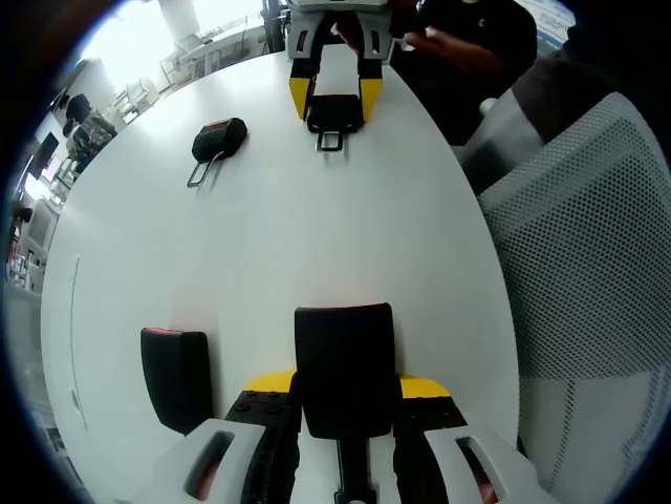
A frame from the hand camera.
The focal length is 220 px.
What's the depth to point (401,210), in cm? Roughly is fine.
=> Somewhere near 15 cm.
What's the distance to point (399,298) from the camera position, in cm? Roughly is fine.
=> Around 14 cm.
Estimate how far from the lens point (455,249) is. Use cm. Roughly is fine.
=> About 14 cm.
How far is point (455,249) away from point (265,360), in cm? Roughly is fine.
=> ~15 cm
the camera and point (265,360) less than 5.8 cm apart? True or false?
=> false
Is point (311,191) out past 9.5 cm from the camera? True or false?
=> true
